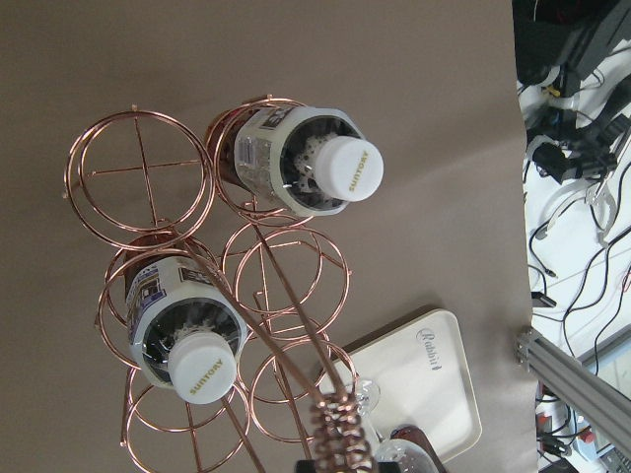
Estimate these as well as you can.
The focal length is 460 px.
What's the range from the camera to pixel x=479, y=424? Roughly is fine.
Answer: 79 cm
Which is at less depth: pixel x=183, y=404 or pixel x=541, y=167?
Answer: Pixel x=183, y=404
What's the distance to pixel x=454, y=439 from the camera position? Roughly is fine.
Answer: 79 cm
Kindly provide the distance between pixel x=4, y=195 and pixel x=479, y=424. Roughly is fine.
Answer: 76 cm
